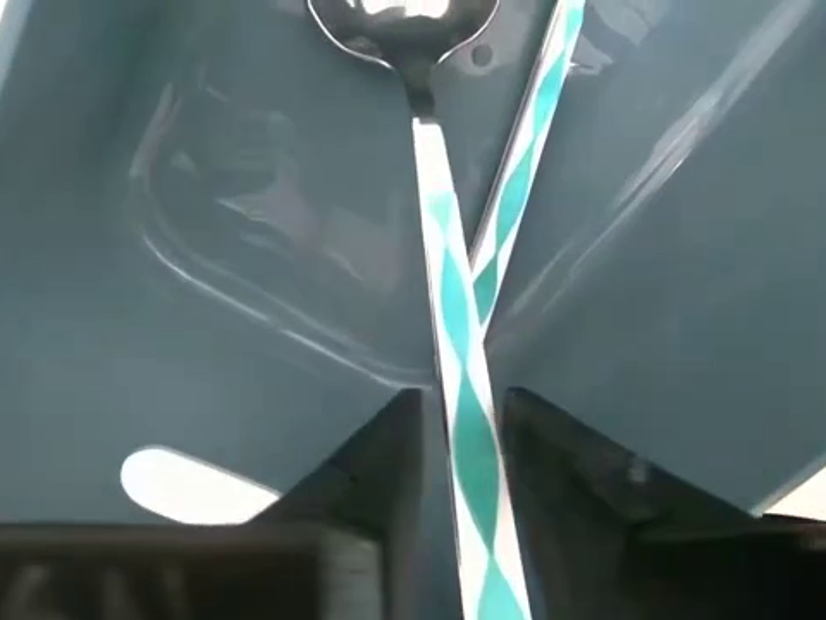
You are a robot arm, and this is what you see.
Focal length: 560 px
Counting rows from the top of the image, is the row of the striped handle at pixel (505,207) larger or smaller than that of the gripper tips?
smaller
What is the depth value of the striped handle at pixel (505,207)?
roughly 145 millimetres
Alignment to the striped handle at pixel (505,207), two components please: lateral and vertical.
right 15 millimetres, up 31 millimetres
